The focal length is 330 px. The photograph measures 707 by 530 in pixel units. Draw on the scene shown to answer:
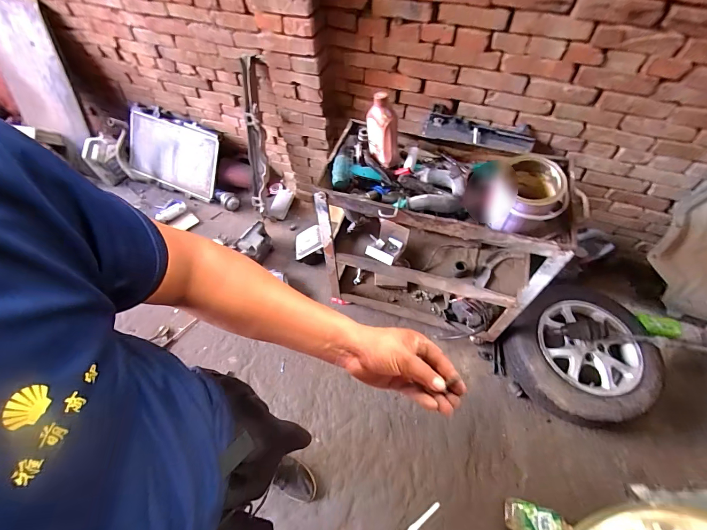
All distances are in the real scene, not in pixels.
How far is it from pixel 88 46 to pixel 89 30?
111mm

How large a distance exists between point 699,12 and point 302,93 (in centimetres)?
128.0

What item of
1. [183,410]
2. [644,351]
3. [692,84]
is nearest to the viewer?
[183,410]

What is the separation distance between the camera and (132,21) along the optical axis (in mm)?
1522

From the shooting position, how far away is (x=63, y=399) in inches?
8.19

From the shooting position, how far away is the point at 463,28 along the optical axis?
1138 millimetres

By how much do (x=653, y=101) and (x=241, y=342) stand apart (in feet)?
5.977

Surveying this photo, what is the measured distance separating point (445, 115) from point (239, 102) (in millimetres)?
1050

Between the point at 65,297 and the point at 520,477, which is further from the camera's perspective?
the point at 520,477

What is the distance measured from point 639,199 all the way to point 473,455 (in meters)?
1.264

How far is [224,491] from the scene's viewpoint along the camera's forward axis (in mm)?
459

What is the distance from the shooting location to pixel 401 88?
4.542 feet

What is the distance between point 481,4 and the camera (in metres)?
1.076

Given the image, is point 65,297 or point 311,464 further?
point 311,464

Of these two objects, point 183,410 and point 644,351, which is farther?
point 644,351

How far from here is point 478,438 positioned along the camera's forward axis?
4.295 feet

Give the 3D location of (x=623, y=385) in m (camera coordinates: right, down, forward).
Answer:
(1.005, 0.448, 1.225)

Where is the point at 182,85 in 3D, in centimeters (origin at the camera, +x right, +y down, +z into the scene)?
(-90.9, -95.4, 175.3)

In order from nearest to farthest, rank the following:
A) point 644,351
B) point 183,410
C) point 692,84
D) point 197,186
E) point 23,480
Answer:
point 23,480 → point 183,410 → point 692,84 → point 644,351 → point 197,186

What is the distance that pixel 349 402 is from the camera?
137.3 cm

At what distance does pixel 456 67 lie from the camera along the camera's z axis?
1.247m

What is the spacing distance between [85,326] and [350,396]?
1271mm

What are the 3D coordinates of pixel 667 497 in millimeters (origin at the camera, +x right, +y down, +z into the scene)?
(483, 357, 506)
